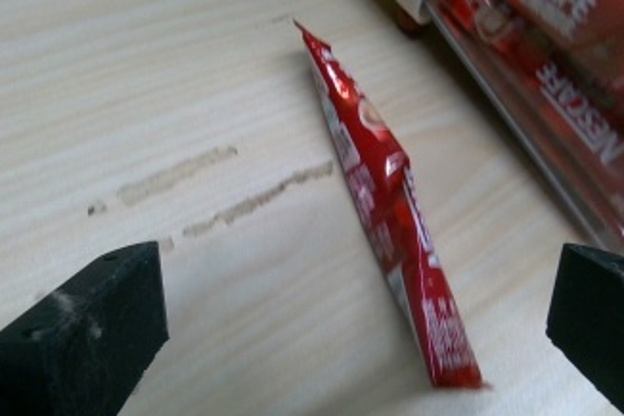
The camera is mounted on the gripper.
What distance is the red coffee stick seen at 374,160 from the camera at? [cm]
Maybe 14.6 cm.
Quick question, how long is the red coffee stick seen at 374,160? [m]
Roughly 0.119 m at its longest.
